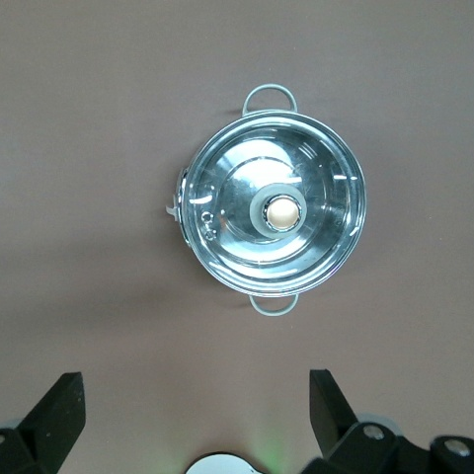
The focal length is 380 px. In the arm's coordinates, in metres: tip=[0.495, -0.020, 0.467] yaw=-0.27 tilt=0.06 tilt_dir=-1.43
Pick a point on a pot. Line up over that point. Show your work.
Pot: pixel (267, 207)
Where the gripper would land: (205, 240)
Offset right in the picture ~ 0.072 m
Offset up in the picture ~ 0.046 m
Picture right, in the arm's axes = (cos(yaw), sin(yaw)) = (cos(-0.27), sin(-0.27)) = (0.964, -0.267)
Picture up, in the arm's axes = (-sin(yaw), cos(yaw)) = (0.267, 0.964)
Move = offset right * picture right + offset up * picture up = 0.072 * (0.964, -0.267) + 0.046 * (0.267, 0.964) = (0.082, 0.025) m
Goal = tip + move = (0.495, -0.020) + (0.082, 0.025) = (0.577, 0.005) m
Distance to move = sqrt(0.082**2 + 0.025**2) = 0.086 m
Already lined up (within 0.02 m)? 0.086 >= 0.02, so no
